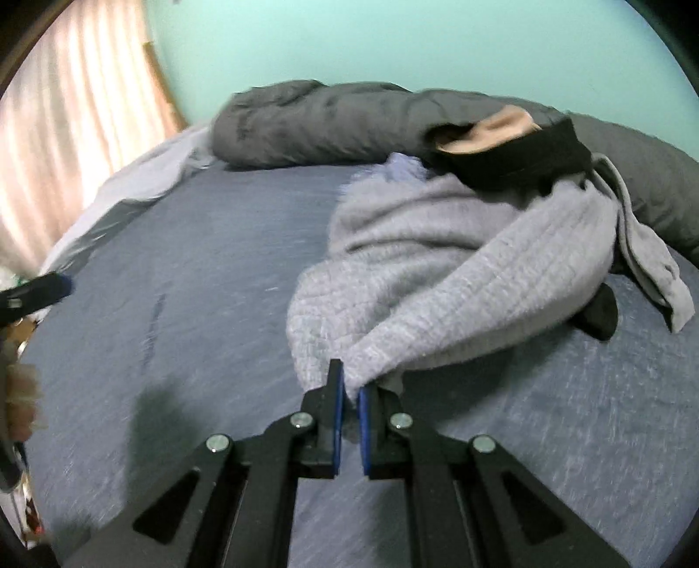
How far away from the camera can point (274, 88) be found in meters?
0.657

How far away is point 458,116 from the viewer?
407mm

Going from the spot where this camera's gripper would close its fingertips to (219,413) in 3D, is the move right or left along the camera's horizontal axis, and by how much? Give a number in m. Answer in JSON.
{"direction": "left", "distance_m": 0.137}

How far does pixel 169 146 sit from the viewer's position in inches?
37.96

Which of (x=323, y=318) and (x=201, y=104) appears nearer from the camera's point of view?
(x=323, y=318)

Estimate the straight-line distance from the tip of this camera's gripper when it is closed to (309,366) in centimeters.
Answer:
2.4

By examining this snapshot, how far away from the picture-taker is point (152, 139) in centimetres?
107.3

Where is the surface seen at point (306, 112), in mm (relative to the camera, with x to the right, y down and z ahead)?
(-102, -450, 525)

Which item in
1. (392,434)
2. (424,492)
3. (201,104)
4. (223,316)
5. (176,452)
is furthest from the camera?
(201,104)

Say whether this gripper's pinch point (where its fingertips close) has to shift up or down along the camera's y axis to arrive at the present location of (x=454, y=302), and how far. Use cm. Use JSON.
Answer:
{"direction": "up", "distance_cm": 3.6}

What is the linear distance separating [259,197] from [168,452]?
1.771 ft

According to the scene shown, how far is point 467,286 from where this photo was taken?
13.0 cm

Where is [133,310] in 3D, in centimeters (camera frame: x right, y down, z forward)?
(-40.5, 1.9, 38.9)

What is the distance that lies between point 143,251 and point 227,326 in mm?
464

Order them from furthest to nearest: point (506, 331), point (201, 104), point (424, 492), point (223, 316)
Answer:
point (201, 104)
point (223, 316)
point (506, 331)
point (424, 492)

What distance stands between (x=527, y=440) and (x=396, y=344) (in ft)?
0.598

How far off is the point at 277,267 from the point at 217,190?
49.9 centimetres

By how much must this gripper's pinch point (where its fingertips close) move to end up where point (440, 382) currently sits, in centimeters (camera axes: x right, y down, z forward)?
(8.4, 4.0, 10.4)

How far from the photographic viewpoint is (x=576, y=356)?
20.9 centimetres

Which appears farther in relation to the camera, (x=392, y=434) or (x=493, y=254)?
(x=493, y=254)

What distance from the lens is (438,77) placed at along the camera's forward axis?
55.4 cm

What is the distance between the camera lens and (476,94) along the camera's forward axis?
48.4 cm

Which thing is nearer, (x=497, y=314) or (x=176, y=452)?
(x=497, y=314)

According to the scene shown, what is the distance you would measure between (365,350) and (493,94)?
0.818 meters

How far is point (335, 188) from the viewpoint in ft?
1.698

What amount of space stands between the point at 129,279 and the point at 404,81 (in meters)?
0.937

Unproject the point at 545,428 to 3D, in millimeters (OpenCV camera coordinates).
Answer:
(180, 117, 176)
